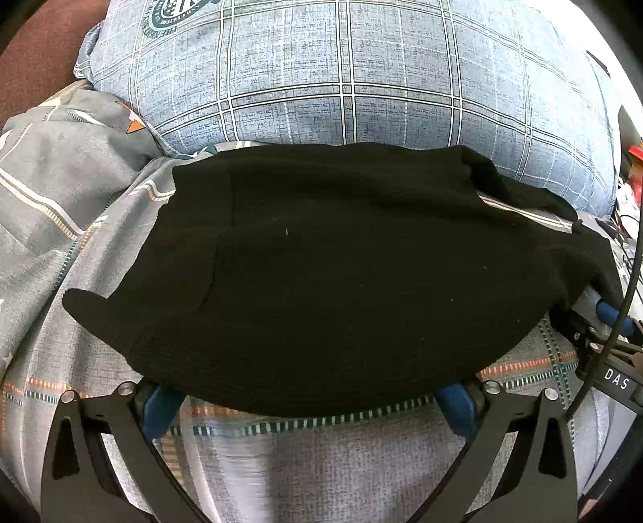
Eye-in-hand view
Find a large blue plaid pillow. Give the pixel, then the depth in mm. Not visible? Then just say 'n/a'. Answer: (342, 73), 240 millimetres
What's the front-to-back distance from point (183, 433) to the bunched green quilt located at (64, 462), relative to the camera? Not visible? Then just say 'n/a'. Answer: n/a
